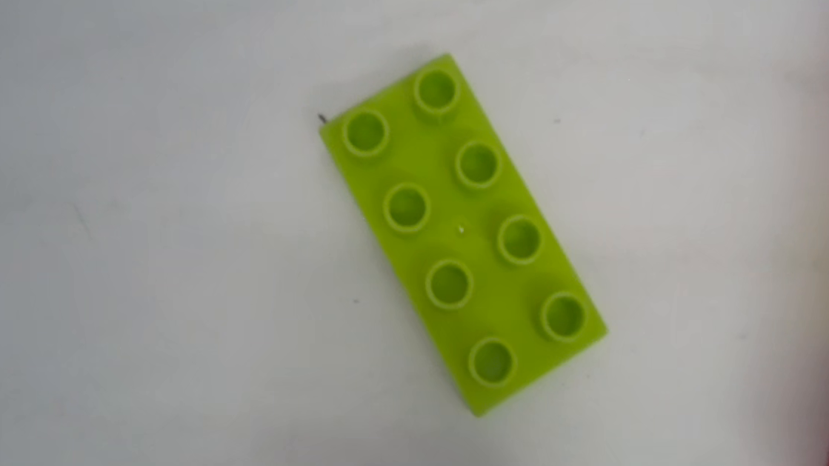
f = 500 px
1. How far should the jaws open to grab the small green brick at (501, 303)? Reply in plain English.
Around 0.030 m, I'd say.
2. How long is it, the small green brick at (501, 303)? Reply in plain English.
Roughly 0.061 m.
